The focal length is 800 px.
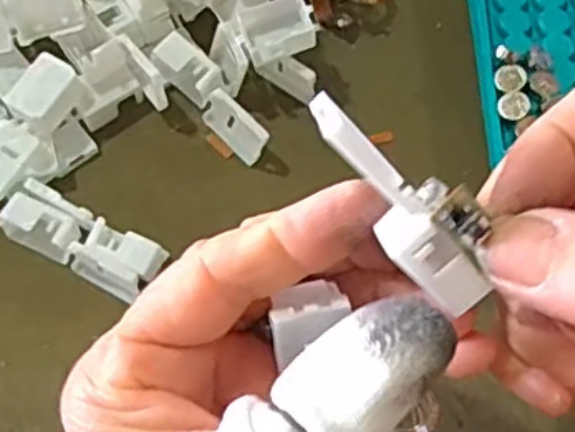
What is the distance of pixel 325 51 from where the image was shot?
0.32m

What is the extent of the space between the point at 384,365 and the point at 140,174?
0.558ft

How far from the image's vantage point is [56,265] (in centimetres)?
28.7

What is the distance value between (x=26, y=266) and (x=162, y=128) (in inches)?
2.90

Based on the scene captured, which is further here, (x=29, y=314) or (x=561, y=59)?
(x=561, y=59)

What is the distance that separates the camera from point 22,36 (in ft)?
0.98

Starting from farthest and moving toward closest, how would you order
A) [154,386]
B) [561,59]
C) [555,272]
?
1. [561,59]
2. [154,386]
3. [555,272]

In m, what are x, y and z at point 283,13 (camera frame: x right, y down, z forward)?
(-0.002, -0.075, 0.298)

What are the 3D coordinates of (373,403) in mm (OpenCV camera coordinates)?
(17, 38, 160)

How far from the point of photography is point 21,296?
0.28 m

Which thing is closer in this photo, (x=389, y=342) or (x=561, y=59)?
(x=389, y=342)

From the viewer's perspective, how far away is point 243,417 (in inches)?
6.47

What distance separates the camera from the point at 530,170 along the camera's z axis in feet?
0.55

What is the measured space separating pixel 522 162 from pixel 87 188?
182mm

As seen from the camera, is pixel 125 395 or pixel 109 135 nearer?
pixel 125 395

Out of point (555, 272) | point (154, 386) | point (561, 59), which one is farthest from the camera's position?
point (561, 59)

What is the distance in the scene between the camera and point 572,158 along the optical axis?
169mm

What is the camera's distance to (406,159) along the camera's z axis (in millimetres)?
307

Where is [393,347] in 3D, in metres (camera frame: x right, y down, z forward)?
(0.021, 0.027, 0.160)

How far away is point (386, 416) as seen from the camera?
161 mm

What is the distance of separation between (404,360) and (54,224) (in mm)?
162
